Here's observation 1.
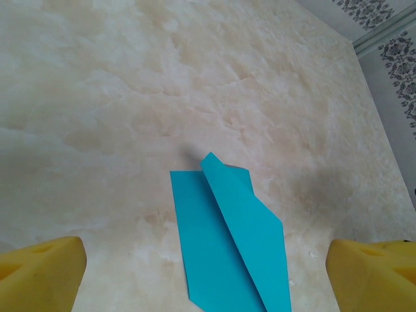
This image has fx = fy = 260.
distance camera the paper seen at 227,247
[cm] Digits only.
23.0
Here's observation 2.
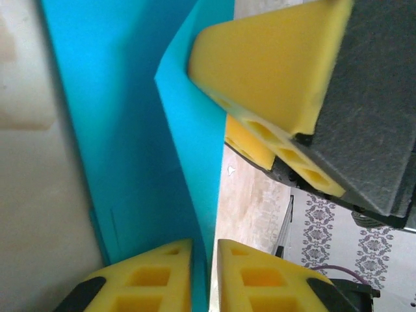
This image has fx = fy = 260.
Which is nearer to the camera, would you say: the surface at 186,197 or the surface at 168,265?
surface at 168,265
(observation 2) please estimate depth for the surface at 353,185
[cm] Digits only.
6.4
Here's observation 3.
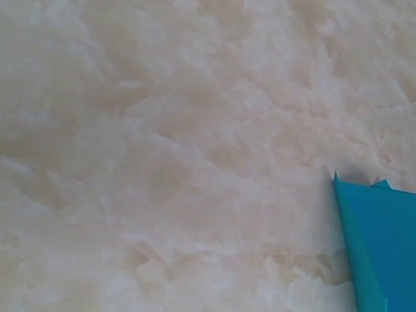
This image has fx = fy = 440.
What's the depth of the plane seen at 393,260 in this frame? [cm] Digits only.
28.5
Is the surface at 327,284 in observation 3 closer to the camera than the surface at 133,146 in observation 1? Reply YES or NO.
NO.
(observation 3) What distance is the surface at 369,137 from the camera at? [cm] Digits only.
36.4
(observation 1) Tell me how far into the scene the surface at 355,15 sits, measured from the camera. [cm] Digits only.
64.0
